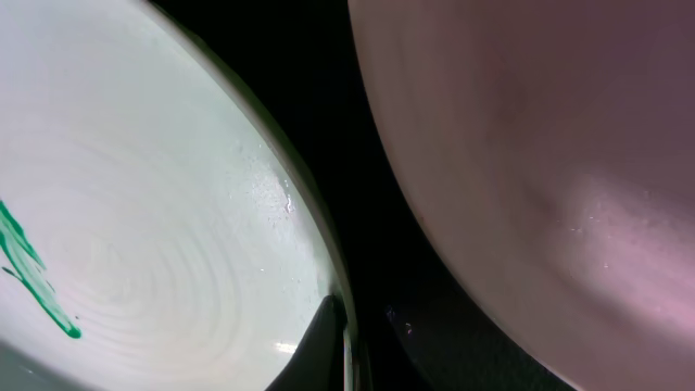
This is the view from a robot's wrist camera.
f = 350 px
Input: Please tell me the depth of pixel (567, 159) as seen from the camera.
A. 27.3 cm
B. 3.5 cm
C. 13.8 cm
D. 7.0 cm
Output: D
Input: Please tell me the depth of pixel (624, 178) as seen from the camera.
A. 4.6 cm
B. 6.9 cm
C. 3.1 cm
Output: B
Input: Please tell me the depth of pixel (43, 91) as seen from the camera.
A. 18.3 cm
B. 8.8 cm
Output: B
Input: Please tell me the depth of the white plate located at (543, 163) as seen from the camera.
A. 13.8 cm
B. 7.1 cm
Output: B
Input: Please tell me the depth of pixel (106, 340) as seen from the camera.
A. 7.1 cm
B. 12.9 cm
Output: B
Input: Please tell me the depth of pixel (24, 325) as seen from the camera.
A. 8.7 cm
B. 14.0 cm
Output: B
